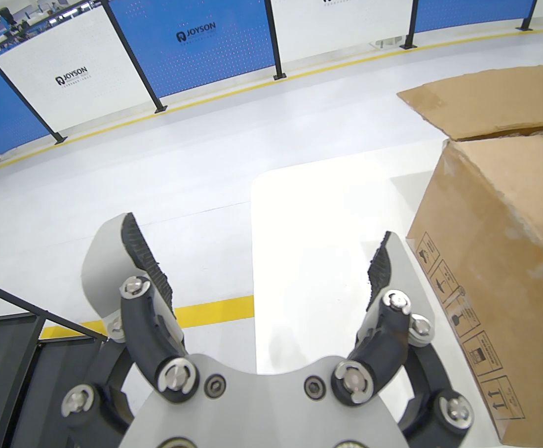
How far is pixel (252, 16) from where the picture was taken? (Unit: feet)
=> Maybe 7.0 ft.
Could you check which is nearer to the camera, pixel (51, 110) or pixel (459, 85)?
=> That would be pixel (459, 85).
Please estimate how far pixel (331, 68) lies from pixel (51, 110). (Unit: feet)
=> 10.5 ft or so.
